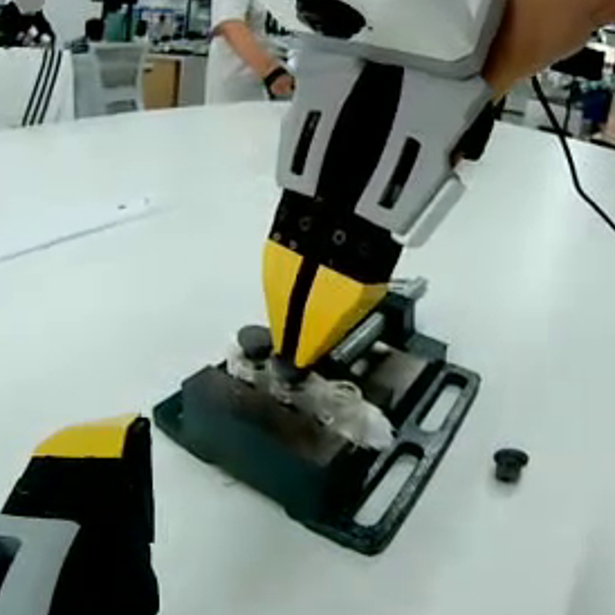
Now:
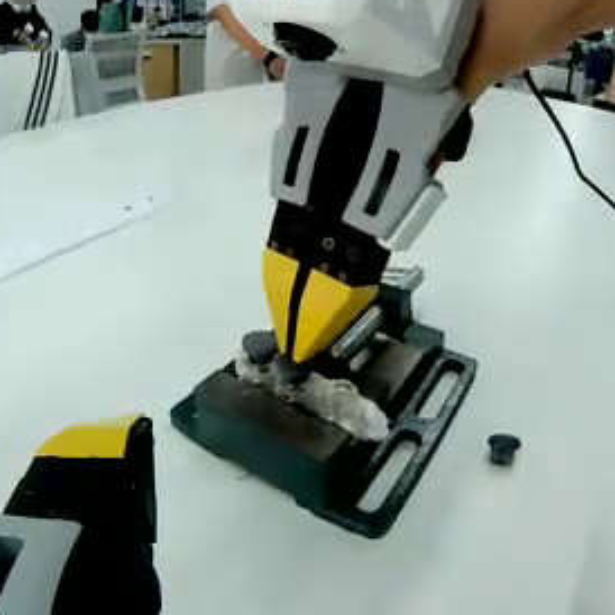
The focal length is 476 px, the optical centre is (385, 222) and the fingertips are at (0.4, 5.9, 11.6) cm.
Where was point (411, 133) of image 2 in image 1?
[434, 122]
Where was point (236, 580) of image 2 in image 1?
[219, 594]
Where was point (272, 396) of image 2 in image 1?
[267, 396]
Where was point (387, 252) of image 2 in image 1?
[400, 248]
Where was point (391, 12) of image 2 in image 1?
out of view
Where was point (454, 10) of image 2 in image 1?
out of view
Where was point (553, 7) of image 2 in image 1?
[577, 1]
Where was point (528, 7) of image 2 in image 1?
[554, 0]
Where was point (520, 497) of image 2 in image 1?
[525, 513]
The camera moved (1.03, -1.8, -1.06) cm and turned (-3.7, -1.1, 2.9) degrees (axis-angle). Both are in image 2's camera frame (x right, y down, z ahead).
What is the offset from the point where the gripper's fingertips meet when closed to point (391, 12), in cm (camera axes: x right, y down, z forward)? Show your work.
In image 1: out of view, so can't triangulate
Depth ≈ 13.5 cm
Right of the camera ≈ 0.2 cm
Down from the camera ≈ -6.4 cm
Offset = (right, down, depth) − fingertips = (0.2, -6.4, 13.5) − (0.4, 5.9, 11.6) = (-0.2, -12.3, 1.9) cm
Between the fingers? no
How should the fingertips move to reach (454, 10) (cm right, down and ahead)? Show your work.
In image 1: out of view, so can't triangulate
Depth ≈ 15.0 cm
Right of the camera ≈ 2.3 cm
Down from the camera ≈ -7.3 cm
Offset = (right, down, depth) − fingertips = (2.3, -7.3, 15.0) − (0.4, 5.9, 11.6) = (1.9, -13.2, 3.4) cm
Between the fingers? no
